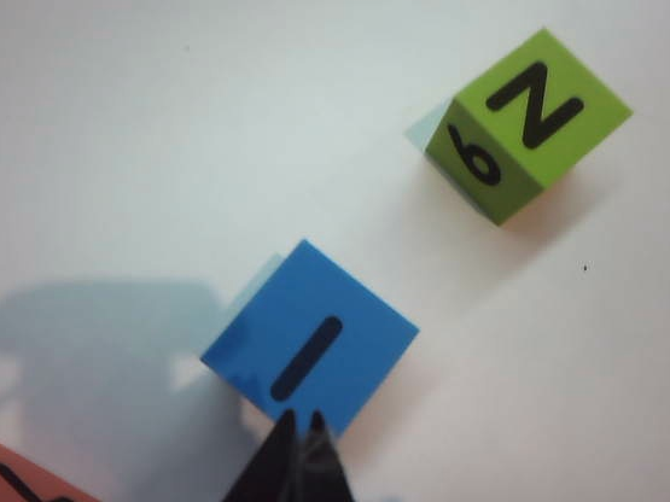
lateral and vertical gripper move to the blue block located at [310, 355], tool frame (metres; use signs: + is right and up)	(-0.005, -0.043)
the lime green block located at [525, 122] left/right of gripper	right
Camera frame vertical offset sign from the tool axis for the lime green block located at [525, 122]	up
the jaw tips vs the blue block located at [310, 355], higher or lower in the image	lower
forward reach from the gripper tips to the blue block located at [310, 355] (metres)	0.064
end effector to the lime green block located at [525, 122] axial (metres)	0.131
